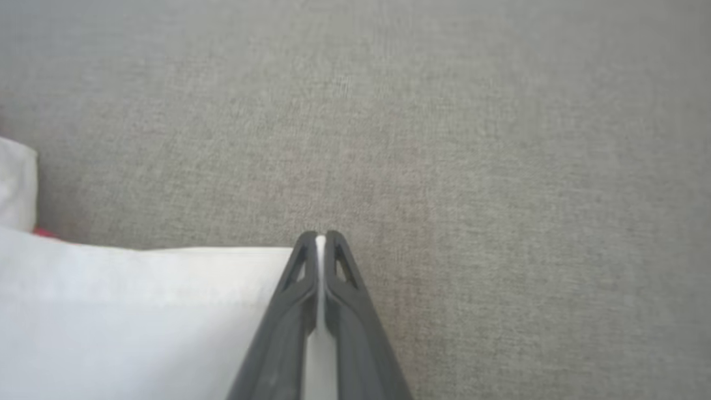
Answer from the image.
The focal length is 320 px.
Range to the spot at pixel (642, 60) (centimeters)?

17.1 cm.

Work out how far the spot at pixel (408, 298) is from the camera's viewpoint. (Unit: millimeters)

110 mm.

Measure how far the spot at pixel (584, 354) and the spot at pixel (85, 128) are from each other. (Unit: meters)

0.221 m.

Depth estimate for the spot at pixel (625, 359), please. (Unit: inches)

4.1 in.

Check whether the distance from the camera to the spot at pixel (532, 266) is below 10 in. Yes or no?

Yes.

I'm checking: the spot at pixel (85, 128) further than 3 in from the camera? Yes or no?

Yes.

